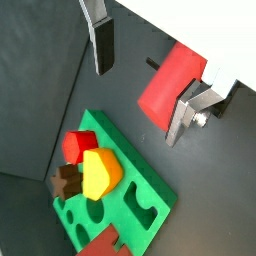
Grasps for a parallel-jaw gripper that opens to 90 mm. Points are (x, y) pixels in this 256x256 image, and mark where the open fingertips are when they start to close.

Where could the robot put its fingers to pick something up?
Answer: [[105, 143], [106, 197]]

